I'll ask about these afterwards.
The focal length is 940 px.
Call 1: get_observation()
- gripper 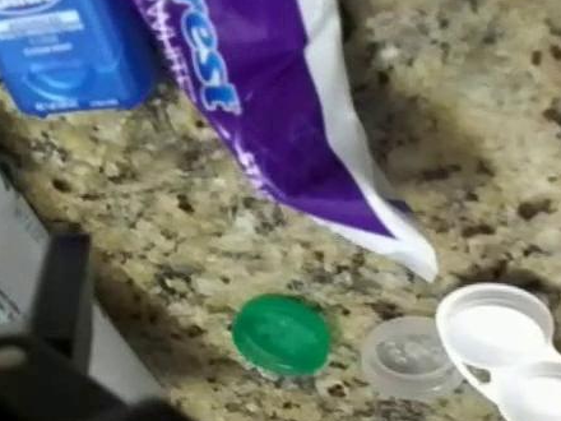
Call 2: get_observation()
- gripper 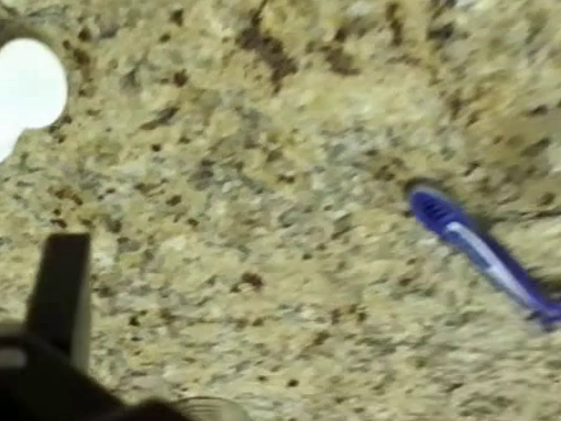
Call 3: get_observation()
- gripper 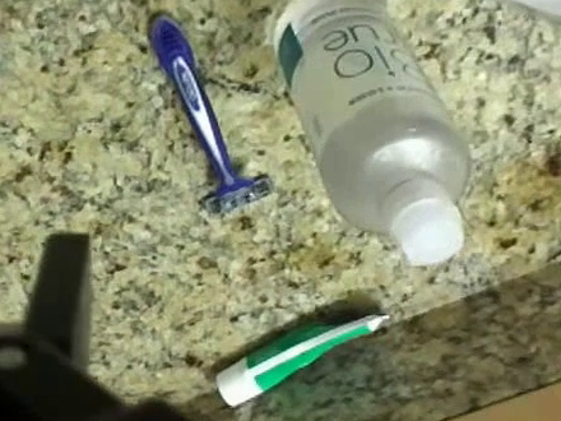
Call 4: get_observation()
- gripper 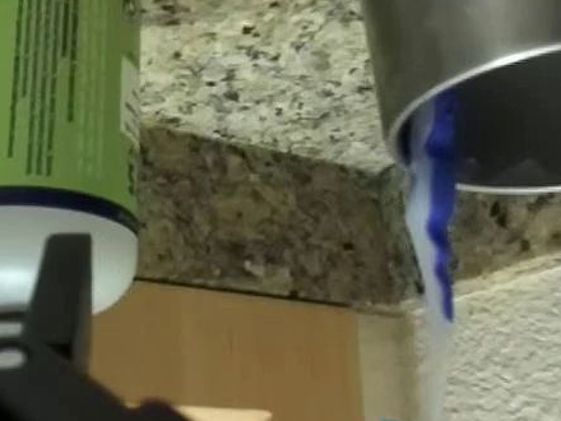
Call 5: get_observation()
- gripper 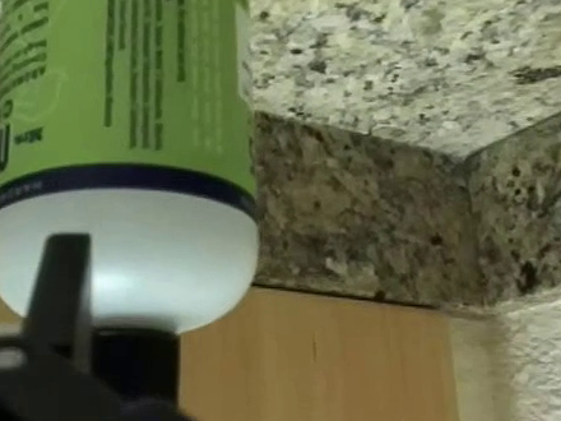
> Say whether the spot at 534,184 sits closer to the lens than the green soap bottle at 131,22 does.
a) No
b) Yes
a
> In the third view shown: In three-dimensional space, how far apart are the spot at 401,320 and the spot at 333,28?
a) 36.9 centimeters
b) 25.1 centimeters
b
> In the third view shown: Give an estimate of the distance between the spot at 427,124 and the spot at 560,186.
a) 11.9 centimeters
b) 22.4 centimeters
b
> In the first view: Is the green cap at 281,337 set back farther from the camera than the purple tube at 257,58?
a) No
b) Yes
b
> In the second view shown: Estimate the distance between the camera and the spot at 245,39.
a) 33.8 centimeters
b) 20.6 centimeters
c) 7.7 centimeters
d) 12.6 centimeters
a
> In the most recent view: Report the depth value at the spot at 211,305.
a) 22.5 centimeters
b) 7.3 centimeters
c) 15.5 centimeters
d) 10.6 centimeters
a
